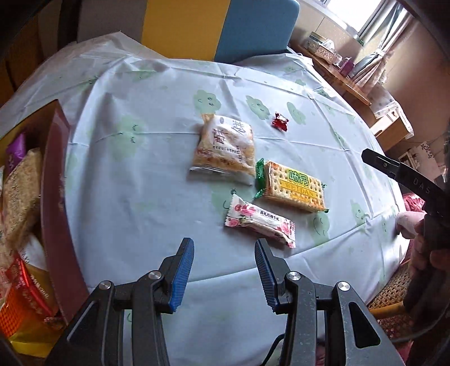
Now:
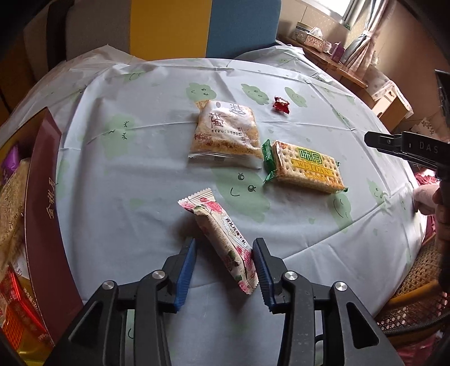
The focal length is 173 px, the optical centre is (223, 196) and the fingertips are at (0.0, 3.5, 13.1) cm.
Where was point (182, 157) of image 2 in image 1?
[184, 167]
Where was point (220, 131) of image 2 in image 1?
[221, 148]
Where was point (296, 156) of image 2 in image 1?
[285, 177]
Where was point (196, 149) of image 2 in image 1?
[197, 162]
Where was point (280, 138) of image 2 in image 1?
[274, 157]
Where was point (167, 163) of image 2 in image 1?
[170, 172]
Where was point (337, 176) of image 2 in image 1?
[320, 198]
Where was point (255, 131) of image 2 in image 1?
[251, 150]
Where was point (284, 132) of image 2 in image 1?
[279, 150]
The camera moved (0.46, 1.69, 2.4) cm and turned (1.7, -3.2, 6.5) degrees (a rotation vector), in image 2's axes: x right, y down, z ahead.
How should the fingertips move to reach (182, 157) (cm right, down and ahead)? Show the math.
Same point in image 1: (184, 167)
Lens distortion: small
With the camera's turn undone = (184, 167) rotated by (-1.7, 3.2, -6.5) degrees = (191, 177)
Parallax in y = 177 − 157 = 20 px
Pixels from centre = 177 − 196 = -19 px
Depth = (focal length × move down − pixels from centre × move ahead) ÷ parallax = (173 × 1.69 − (-19) × 2.4) ÷ 20 = (292.37 − (-45.6)) ÷ 20 = 337.97 ÷ 20 = 16.9 cm
Right of the camera ≈ -4.2 cm
Down from the camera ≈ -4.0 cm
From the fingertips = (right, down, depth) − fingertips = (-4.2, -4.0, 16.9) − (0.0, 3.5, 13.1) = (-4.2, -7.5, 3.8) cm
Between the fingers? no
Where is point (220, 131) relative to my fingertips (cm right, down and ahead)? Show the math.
Same point in image 1: (221, 148)
Lens distortion: too large to triangulate
Estimated depth ≈ 16.2 cm
Right of the camera ≈ -0.3 cm
Down from the camera ≈ -6.5 cm
From the fingertips = (right, down, depth) − fingertips = (-0.3, -6.5, 16.2) − (0.0, 3.5, 13.1) = (-0.3, -10.0, 3.1) cm
Between the fingers? no
